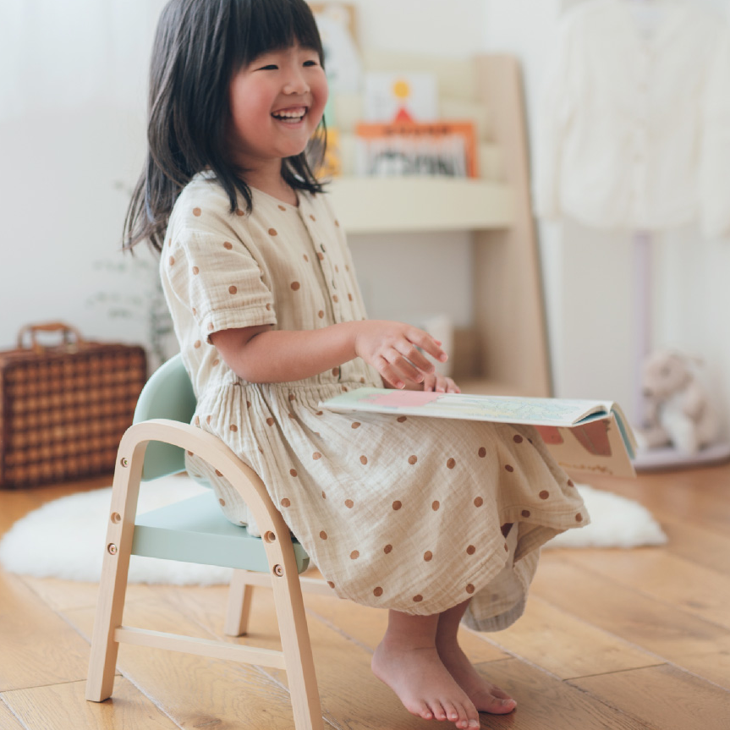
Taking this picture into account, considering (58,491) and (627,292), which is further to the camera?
(627,292)

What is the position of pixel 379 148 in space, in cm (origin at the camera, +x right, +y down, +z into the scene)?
(4, -57, 262)

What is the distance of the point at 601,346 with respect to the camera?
2731 mm

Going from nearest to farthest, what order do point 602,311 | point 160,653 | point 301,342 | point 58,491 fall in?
point 301,342 < point 160,653 < point 58,491 < point 602,311

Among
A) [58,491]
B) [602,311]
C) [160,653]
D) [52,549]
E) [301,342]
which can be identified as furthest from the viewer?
[602,311]

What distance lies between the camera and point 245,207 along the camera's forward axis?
3.65ft

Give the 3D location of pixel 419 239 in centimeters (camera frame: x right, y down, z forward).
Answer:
(16, -36, 291)

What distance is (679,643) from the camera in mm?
1366

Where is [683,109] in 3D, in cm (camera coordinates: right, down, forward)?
(80, -64, 250)

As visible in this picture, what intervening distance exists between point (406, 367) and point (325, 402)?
13 centimetres

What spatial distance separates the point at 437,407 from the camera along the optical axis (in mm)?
983

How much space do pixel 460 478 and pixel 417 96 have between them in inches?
73.6

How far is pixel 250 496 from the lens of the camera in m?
1.03

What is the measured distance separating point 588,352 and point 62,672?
1.80 metres

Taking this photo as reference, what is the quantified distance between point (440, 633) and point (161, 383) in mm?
436

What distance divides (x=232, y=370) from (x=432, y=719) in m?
0.44

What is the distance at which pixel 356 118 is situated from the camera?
2.62 m

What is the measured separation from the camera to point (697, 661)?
130cm

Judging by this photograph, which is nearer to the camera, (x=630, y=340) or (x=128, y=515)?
(x=128, y=515)

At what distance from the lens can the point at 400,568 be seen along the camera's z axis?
3.31 ft

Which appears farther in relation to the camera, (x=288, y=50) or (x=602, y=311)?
(x=602, y=311)

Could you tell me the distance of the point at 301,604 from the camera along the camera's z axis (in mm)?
1051

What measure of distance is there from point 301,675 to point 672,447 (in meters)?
1.70
